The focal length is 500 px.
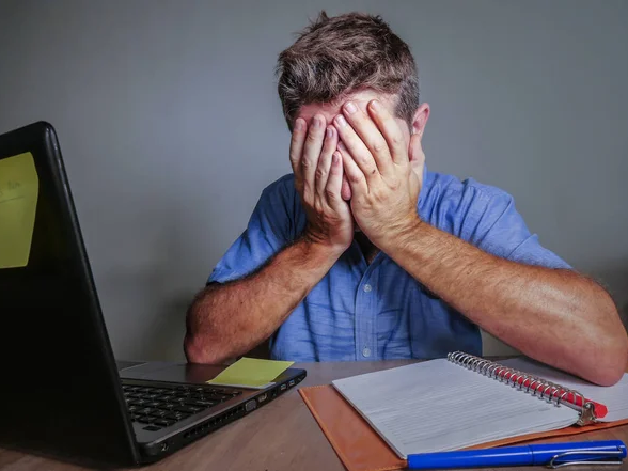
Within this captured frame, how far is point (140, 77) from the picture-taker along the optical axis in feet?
5.82

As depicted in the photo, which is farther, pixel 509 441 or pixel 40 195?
pixel 509 441

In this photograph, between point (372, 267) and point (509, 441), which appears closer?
point (509, 441)

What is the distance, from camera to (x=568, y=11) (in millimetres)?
1552

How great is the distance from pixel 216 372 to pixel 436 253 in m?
0.40

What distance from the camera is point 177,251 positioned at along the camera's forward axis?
1765 mm

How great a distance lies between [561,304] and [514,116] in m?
1.02

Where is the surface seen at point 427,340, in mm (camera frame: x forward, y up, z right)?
(1025, -213, 232)

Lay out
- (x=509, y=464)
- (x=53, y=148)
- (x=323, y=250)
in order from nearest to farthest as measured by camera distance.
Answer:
(x=53, y=148)
(x=509, y=464)
(x=323, y=250)

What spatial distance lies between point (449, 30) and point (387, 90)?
0.80 meters

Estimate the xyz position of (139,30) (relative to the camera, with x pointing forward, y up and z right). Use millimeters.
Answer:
(1768, 720, -613)

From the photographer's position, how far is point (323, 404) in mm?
609

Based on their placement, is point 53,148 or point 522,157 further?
point 522,157

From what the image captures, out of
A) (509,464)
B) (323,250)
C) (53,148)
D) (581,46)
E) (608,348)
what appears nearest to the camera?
(53,148)

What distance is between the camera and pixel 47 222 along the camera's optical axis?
353 mm

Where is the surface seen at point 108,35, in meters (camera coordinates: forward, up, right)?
(1.79, 0.71, -0.73)

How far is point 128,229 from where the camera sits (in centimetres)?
180

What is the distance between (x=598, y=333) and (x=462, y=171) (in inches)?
39.0

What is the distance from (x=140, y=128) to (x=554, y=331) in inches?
60.1

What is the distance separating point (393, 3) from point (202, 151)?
0.80 m

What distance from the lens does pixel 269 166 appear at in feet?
5.63

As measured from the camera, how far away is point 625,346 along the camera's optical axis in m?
0.69

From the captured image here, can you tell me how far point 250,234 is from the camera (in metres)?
1.15
